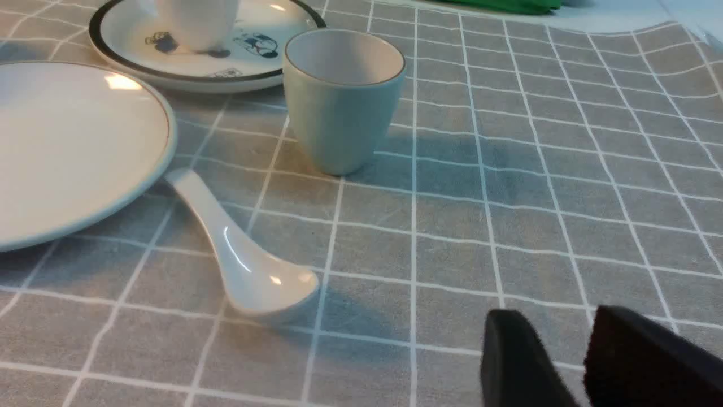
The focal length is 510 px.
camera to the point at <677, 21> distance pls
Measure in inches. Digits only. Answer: 22.6
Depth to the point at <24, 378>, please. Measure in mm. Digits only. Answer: 224
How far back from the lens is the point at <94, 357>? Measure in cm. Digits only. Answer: 23.5
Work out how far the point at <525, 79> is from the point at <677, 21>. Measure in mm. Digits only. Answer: 231
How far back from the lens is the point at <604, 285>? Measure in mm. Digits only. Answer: 310
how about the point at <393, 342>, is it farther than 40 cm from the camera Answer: No
